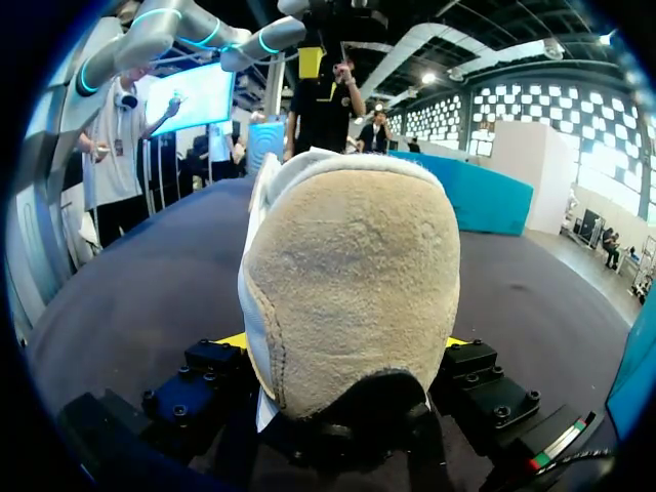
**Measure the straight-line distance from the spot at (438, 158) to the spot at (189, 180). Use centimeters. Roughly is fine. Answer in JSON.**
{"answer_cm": 364}

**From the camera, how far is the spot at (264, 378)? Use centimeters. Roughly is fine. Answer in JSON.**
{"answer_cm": 6}

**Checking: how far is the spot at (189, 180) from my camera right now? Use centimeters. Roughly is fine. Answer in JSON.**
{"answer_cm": 269}

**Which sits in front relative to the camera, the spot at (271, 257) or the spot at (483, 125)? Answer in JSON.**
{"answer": "spot at (271, 257)"}

